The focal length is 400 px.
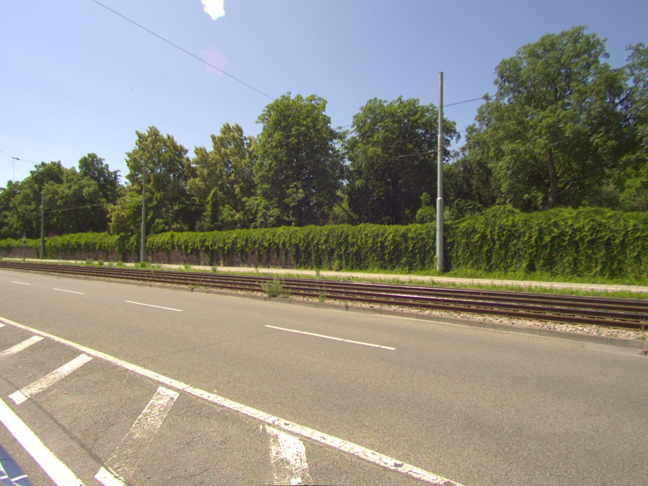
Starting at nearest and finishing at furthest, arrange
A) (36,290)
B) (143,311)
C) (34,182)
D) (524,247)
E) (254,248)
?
(143,311) → (36,290) → (524,247) → (254,248) → (34,182)

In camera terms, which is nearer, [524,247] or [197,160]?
[524,247]

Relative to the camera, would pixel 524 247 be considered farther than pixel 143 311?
Yes

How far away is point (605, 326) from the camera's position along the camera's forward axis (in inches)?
331

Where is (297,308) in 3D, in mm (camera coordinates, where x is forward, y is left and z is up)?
(10913, 734, -1706)

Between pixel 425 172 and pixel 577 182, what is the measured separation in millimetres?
10121

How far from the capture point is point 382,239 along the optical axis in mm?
23735

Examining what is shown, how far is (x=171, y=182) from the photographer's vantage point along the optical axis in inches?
1771

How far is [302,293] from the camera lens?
609 inches

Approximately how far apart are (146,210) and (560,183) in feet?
123

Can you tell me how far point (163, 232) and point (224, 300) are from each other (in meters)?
32.6

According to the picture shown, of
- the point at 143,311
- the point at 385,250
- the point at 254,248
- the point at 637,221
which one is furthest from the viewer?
the point at 254,248

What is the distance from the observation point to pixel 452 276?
2046 centimetres

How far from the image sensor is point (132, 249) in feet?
140

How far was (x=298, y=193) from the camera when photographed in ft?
102

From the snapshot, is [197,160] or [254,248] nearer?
[254,248]

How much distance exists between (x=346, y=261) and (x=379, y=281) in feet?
22.7

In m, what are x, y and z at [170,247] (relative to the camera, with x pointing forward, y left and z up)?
(37.92, 14.63, -0.44)

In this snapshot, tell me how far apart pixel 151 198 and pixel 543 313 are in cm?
4179

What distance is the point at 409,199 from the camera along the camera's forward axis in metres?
32.4

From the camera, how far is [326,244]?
26.4m

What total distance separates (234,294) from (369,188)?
782 inches

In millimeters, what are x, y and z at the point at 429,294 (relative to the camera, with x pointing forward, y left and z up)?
(14030, -3592, -1705)
